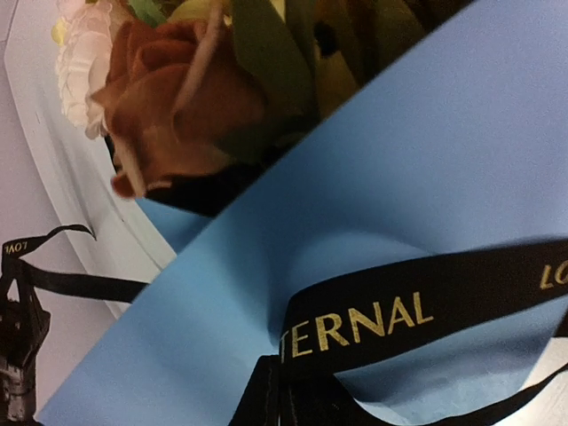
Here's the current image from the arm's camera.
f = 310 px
[request] how far away is the spot at pixel (x=340, y=390) from the camera in this shot
Report lengths in centimeters. Tell me briefly.
[reply] 6.7 cm.
[request] how far apart the paper at pixel (x=426, y=160) and the ribbon at pixel (x=417, y=306)
Report lengths in centimeters. Tell me briefly.
[reply] About 3.9 cm.
[request] the depth at the paper at pixel (x=426, y=160)? Report lengths in centimeters. Answer in a sentence.
[reply] The camera is 7.1 cm from the paper at pixel (x=426, y=160).
